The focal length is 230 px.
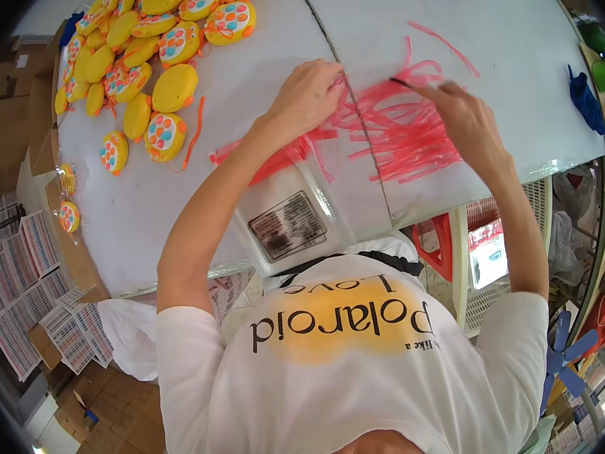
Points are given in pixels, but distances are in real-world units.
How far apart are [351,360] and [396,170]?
0.258 metres

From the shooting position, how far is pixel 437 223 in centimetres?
60.5

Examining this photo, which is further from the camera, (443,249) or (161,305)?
(443,249)

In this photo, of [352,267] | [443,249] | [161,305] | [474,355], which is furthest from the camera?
[443,249]

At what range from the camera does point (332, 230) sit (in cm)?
33.9

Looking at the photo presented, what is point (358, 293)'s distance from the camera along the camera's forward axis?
21.5 centimetres

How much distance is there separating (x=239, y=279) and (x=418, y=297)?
0.775m

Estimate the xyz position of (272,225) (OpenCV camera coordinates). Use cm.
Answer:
(-4.5, -0.3, 35.3)

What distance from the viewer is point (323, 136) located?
0.306m

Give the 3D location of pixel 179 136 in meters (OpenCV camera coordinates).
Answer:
(-0.199, -0.147, 0.320)

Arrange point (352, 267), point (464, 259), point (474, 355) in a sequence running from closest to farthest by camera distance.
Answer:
point (474, 355), point (352, 267), point (464, 259)

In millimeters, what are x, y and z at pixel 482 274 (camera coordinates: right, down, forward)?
(516, 135, 513)

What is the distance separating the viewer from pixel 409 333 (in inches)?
6.73

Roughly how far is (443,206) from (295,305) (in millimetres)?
271

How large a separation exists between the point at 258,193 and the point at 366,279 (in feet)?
0.766

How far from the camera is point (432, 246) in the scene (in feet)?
3.417

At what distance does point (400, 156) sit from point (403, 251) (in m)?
0.164

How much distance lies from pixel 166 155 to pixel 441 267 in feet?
2.697

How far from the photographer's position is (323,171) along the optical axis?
302 millimetres

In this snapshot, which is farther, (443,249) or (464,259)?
(443,249)

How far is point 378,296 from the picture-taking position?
0.205m

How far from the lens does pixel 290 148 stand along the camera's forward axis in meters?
0.302
